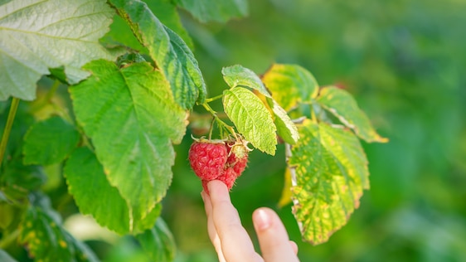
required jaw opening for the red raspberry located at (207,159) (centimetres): 1.9
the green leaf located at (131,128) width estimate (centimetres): 4.7
